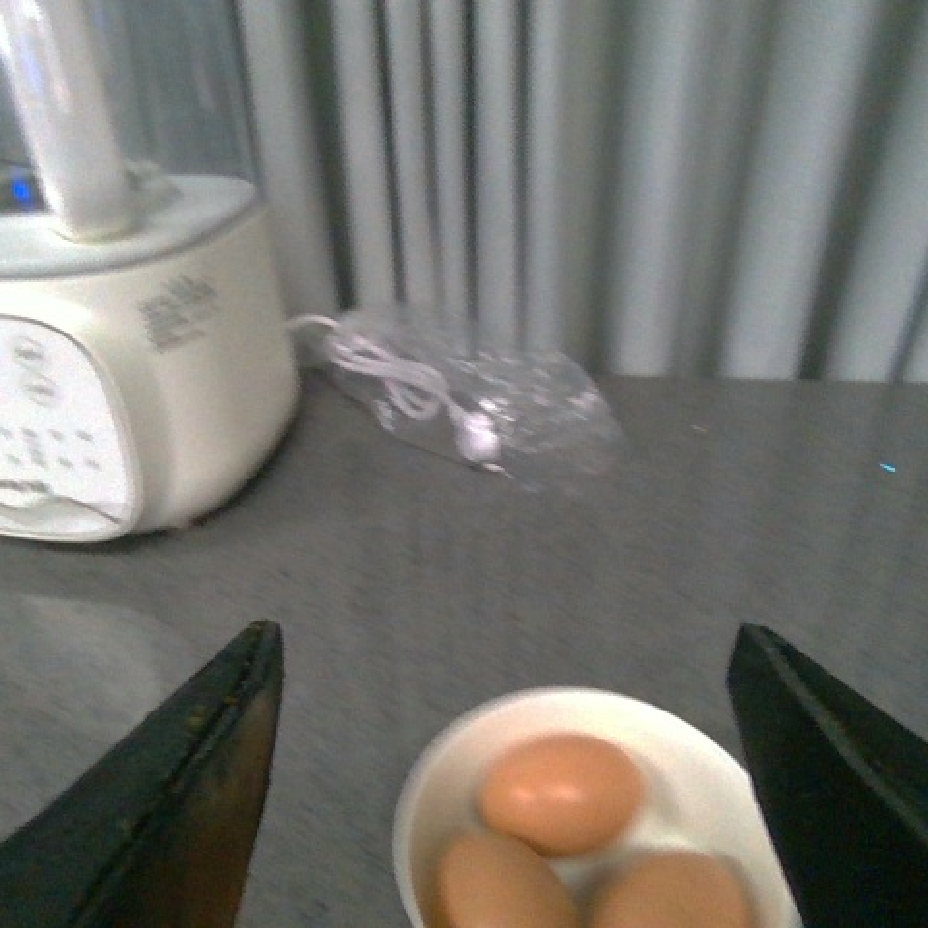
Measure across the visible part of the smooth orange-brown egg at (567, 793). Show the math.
Physical span ≈ 4.7 cm
Opposite edges: (500, 760), (630, 825)
Apparent span = √((630 − 500)² + (825 − 760)²) = 145 px
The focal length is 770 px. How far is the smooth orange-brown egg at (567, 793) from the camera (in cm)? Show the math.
Distance = focal length × physical span / apparent span = 770 × 4.7 / 145 = 25.0 cm
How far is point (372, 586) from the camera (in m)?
0.412
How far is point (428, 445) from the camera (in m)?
0.532
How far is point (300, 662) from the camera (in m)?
0.367
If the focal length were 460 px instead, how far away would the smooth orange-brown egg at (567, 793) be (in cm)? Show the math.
Distance = focal length × physical span / apparent span = 460 × 4.7 / 145 = 14.9 cm
